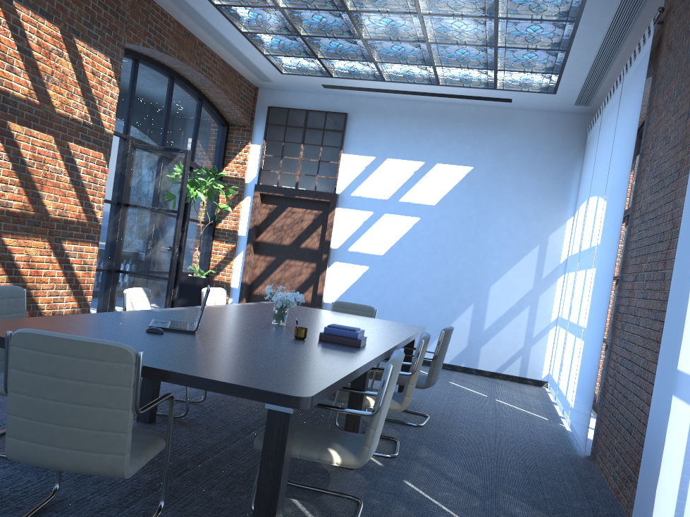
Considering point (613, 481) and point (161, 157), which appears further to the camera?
point (161, 157)

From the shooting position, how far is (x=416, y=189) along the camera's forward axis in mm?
9638

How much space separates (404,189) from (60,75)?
5.25 metres

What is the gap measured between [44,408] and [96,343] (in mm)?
357

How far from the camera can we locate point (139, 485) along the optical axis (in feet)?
10.9

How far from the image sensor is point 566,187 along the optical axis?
30.0 ft

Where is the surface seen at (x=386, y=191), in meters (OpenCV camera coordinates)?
(0.64, -1.04, 9.74)

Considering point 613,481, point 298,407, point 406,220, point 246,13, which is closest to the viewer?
point 298,407

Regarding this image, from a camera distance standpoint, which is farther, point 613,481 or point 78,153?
point 78,153

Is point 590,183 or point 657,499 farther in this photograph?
point 590,183

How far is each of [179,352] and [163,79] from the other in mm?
6311

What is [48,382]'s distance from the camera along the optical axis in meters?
2.42

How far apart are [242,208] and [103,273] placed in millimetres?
3080

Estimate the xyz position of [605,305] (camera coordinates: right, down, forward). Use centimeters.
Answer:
(228, 41, 547)

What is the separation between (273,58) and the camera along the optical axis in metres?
8.70

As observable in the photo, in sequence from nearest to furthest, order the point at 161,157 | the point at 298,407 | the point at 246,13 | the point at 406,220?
the point at 298,407
the point at 246,13
the point at 161,157
the point at 406,220

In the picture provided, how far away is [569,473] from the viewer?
189 inches

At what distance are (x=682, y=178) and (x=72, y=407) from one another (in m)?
3.73

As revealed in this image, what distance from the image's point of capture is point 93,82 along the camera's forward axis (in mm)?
6325

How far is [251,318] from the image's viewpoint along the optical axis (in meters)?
5.08

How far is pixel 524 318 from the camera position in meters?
9.19

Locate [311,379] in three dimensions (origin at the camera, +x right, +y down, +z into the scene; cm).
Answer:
(-15, 55, 283)

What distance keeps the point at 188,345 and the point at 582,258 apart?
5581 millimetres
